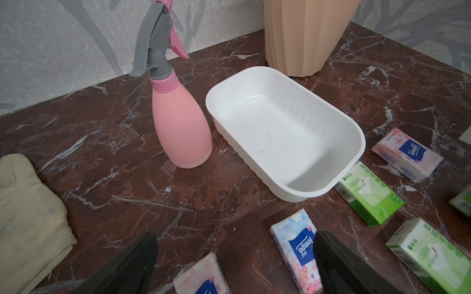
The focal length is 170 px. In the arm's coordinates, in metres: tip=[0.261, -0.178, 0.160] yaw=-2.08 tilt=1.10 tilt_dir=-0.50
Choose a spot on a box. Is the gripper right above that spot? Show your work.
Box: at (293, 233)
Where the gripper would land: (237, 258)
Gap right in the image ≈ 0.071 m
Gap up in the image ≈ 0.022 m
Image right, in the arm's axes = (cos(yaw), sin(yaw)) = (cos(-2.08), sin(-2.08)) = (-0.487, -0.873)
Image up, in the arm's axes = (-sin(yaw), cos(yaw)) = (0.873, -0.487)
Move = gap right * image right + gap up * image up = 0.071 * (-0.487, -0.873) + 0.022 * (0.873, -0.487) = (-0.015, -0.073) m
Target = tip + move = (0.261, -0.178) + (-0.015, -0.073) = (0.246, -0.251) m
Distance to move = sqrt((-0.015)^2 + (-0.073)^2) = 0.075 m
Lined up (within 0.02 m)? 0.075 >= 0.02, so no
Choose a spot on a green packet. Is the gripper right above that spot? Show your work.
Green packet: at (372, 198)
Where the gripper would land: (237, 258)
Gap right in the image ≈ 0.187 m
Gap up in the image ≈ 0.062 m
Image right, in the arm's axes = (cos(yaw), sin(yaw)) = (cos(-2.08), sin(-2.08)) = (-0.487, -0.873)
Image up, in the arm's axes = (-sin(yaw), cos(yaw)) = (0.873, -0.487)
Move = gap right * image right + gap up * image up = 0.187 * (-0.487, -0.873) + 0.062 * (0.873, -0.487) = (-0.037, -0.193) m
Target = tip + move = (0.261, -0.178) + (-0.037, -0.193) = (0.224, -0.371) m
Distance to move = sqrt((-0.037)^2 + (-0.193)^2) = 0.197 m
Lined up (within 0.02 m)? 0.197 >= 0.02, so no
